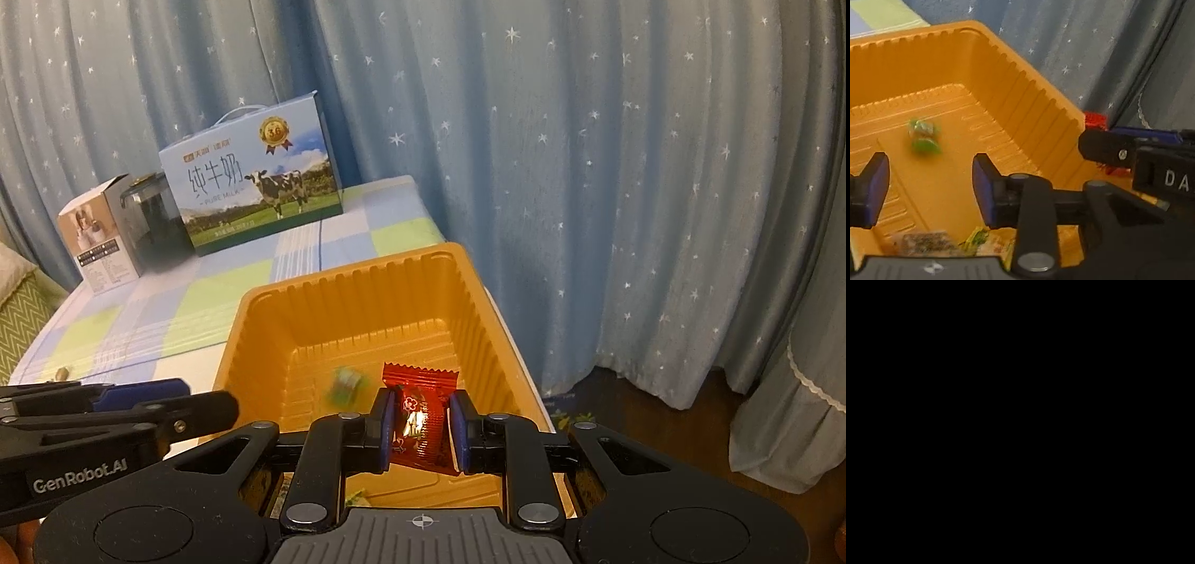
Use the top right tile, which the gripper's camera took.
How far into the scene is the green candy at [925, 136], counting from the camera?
31.7 centimetres.
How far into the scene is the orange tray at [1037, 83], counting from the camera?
33.4 centimetres.
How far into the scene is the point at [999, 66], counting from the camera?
36.2 centimetres.
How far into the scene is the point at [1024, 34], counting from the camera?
109.2 centimetres.
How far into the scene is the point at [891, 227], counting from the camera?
25.6 centimetres.
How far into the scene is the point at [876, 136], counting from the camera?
30.9 centimetres.
